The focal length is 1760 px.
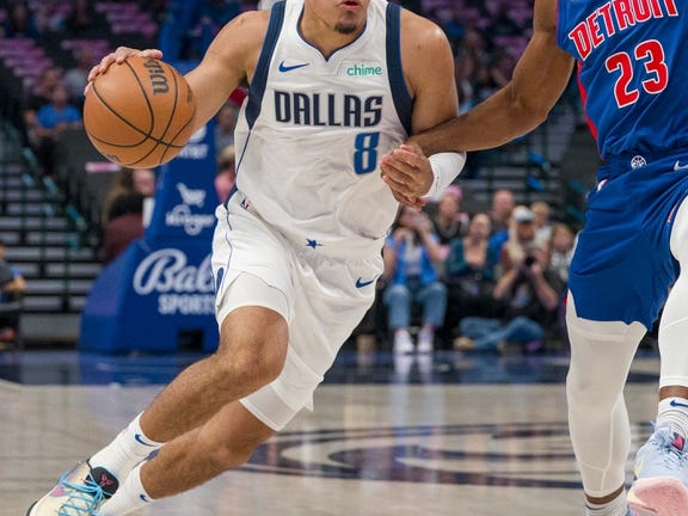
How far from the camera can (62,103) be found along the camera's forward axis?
18.8m

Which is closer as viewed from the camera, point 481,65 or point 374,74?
point 374,74

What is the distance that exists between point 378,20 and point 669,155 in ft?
3.64

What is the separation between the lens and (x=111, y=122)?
5.10 meters

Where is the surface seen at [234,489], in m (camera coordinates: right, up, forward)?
(-0.44, -0.93, 7.13)

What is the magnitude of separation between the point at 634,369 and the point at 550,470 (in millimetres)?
6025

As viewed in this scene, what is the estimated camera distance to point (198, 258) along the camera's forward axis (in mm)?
14355

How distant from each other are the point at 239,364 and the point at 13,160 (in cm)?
1425

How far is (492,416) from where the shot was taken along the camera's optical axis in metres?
10.0

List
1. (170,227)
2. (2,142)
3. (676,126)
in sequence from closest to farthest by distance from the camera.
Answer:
(676,126) → (170,227) → (2,142)

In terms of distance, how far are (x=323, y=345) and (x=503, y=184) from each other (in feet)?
48.0

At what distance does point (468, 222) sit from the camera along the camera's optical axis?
16.0 m

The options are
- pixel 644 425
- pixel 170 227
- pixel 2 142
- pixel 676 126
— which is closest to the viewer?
pixel 676 126

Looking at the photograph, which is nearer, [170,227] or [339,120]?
[339,120]

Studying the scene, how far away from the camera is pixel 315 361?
17.5 ft

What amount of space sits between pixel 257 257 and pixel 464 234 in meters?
10.7

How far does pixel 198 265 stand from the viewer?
47.2 feet

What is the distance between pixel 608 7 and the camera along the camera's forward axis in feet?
16.2

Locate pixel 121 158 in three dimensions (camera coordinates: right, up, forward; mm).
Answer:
(-646, 290, 5164)

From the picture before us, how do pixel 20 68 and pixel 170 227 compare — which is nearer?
pixel 170 227

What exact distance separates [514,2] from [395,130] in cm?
1965

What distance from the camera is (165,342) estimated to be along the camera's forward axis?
47.9ft

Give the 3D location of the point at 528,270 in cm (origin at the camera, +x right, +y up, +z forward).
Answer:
(160, -11, 1523)
